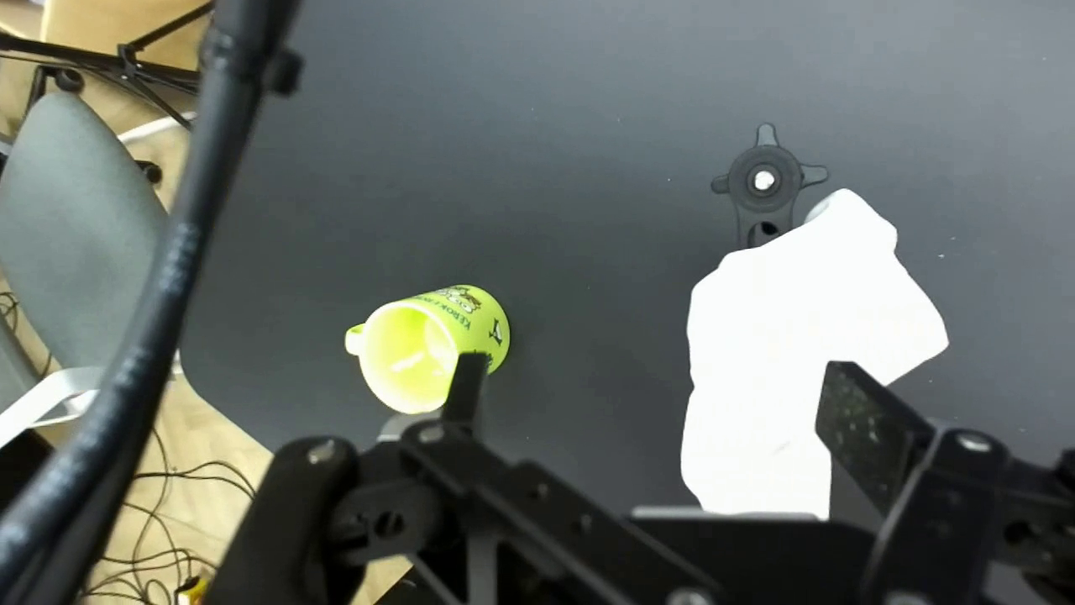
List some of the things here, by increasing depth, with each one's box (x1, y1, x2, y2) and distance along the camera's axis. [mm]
yellow-green mug: [344, 285, 510, 414]; 488 mm
black metal tripod: [0, 2, 213, 129]; 1115 mm
gray chair: [0, 93, 166, 446]; 1150 mm

